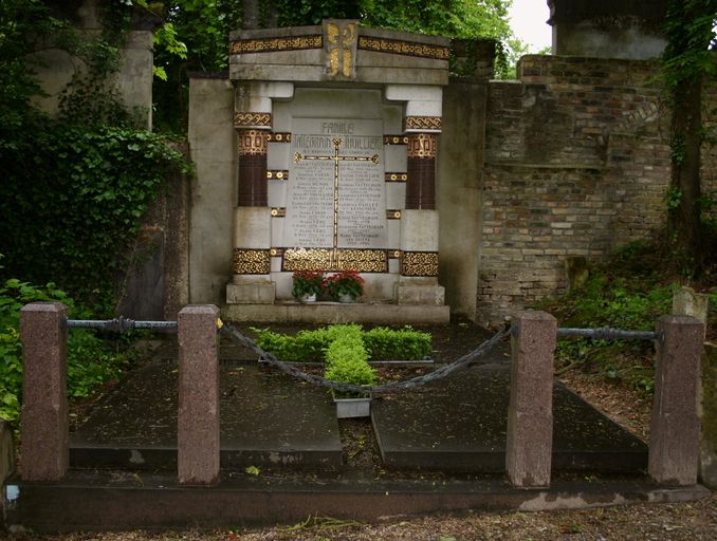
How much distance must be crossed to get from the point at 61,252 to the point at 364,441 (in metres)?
5.75

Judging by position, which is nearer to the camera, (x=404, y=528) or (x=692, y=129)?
(x=404, y=528)

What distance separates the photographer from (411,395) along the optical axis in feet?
20.2

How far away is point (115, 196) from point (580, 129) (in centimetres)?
732

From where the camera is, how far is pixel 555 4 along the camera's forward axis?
475 inches

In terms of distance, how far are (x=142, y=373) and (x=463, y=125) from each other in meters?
6.23

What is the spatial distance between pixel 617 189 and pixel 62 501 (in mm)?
9698

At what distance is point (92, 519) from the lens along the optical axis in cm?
436

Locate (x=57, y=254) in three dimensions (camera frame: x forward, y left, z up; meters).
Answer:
(9.20, 4.01, 0.22)

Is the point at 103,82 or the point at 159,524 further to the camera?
the point at 103,82

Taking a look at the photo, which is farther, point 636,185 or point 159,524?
point 636,185

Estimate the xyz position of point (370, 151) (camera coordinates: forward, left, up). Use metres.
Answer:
(10.41, -0.18, 1.80)

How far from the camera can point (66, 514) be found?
14.3 ft

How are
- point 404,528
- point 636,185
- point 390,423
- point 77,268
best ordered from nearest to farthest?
point 404,528
point 390,423
point 77,268
point 636,185

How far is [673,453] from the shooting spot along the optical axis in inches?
182

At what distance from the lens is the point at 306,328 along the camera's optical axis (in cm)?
922

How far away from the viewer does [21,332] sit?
14.5 ft

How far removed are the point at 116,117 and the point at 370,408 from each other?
247 inches

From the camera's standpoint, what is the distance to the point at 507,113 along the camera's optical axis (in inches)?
440

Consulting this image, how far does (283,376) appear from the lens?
6.79m

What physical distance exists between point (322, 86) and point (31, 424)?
6961 millimetres

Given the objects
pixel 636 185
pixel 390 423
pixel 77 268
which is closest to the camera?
pixel 390 423

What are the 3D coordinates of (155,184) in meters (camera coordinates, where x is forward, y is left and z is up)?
(9.52, 2.80, 1.19)
